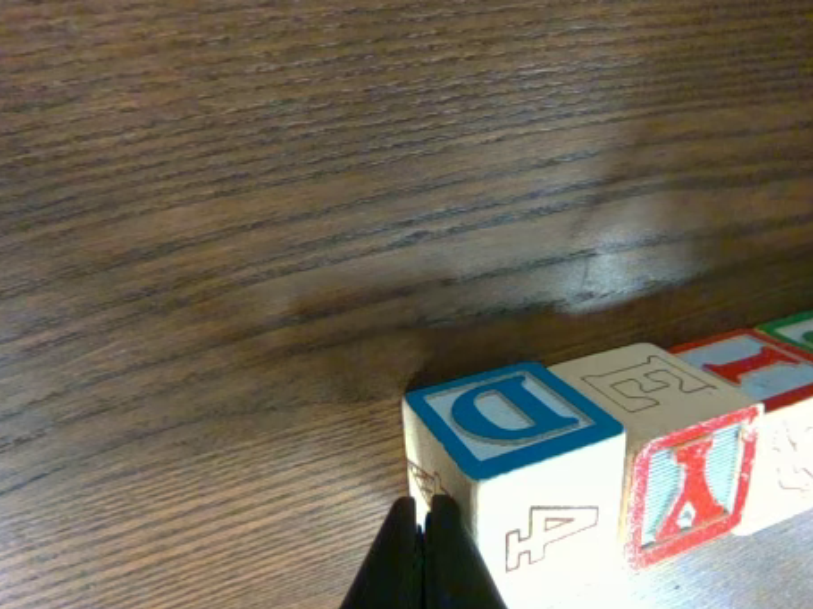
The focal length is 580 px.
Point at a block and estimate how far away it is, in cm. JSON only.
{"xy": [687, 417], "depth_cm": 10.3}
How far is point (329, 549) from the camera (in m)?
0.117
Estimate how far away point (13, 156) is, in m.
0.075
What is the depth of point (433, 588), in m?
0.069
